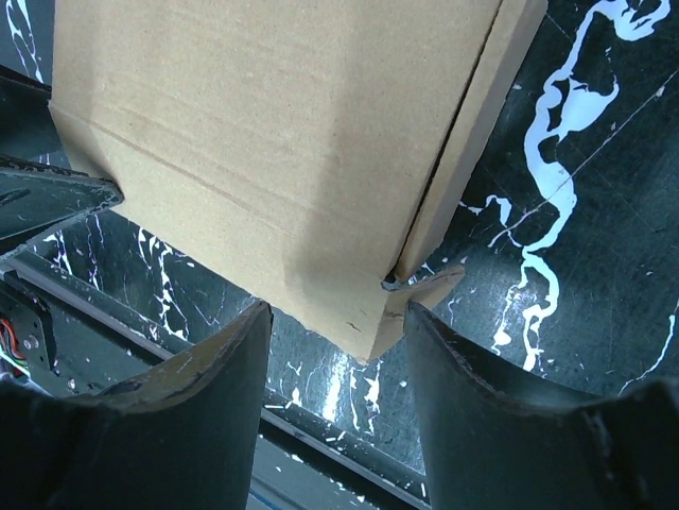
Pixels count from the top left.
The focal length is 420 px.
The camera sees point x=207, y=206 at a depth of 16.1 centimetres.
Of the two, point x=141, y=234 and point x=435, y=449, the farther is point x=141, y=234.
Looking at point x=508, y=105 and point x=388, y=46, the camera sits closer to point x=388, y=46.
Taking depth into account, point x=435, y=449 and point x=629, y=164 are 11.9 centimetres apart.
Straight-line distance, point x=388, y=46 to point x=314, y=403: 20.7 centimetres.
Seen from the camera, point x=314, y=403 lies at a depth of 25.5 centimetres.
